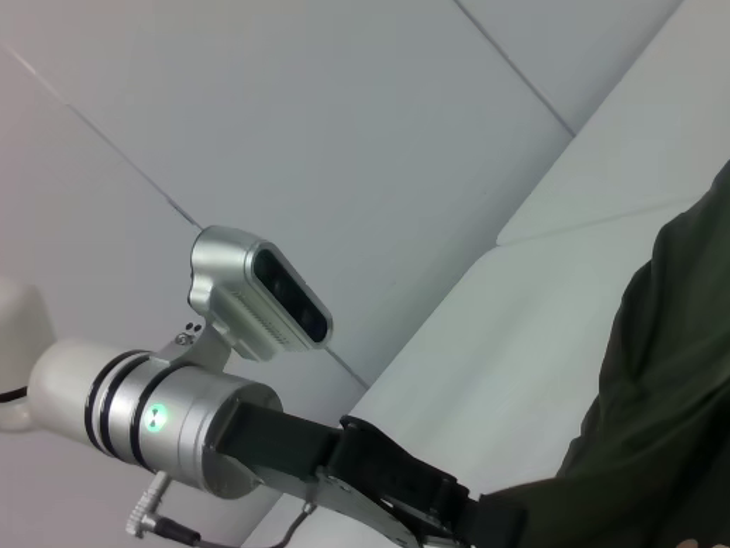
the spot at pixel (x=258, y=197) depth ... 97.7 centimeters
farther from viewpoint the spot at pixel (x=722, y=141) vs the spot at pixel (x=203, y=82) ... the spot at pixel (x=203, y=82)
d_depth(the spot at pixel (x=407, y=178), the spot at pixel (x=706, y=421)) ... 61.4 centimeters
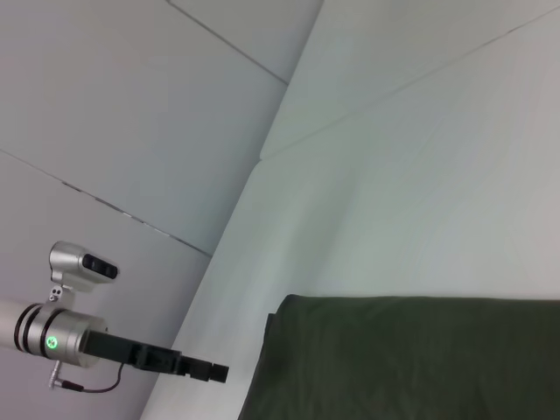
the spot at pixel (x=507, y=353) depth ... 32.3 centimeters
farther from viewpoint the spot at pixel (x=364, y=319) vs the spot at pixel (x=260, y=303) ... the spot at pixel (x=260, y=303)
